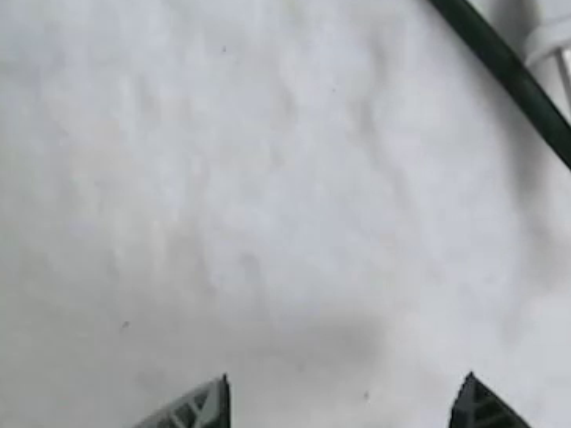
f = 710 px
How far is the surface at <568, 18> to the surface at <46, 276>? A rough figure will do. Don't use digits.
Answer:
eleven centimetres
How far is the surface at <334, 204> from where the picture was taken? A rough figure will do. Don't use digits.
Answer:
fourteen centimetres
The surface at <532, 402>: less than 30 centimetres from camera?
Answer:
yes
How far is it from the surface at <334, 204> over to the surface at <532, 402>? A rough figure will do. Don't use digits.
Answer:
five centimetres
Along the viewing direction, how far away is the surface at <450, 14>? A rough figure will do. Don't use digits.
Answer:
thirteen centimetres
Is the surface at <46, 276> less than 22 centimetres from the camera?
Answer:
yes
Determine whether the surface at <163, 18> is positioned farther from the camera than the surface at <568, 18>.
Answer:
yes
